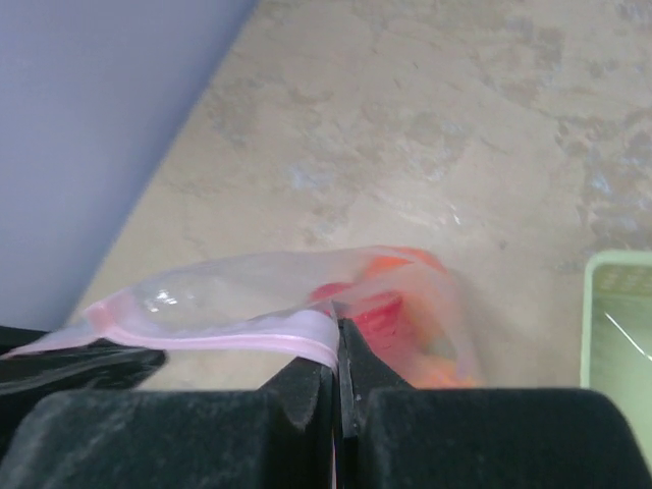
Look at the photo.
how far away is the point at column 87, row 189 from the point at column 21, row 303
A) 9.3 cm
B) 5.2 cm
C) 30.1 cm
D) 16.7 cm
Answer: D) 16.7 cm
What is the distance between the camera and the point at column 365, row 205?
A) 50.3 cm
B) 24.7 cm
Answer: A) 50.3 cm
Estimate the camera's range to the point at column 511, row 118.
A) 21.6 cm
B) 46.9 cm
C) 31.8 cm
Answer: B) 46.9 cm
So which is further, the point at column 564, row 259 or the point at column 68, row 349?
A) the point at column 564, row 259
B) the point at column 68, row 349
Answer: A) the point at column 564, row 259
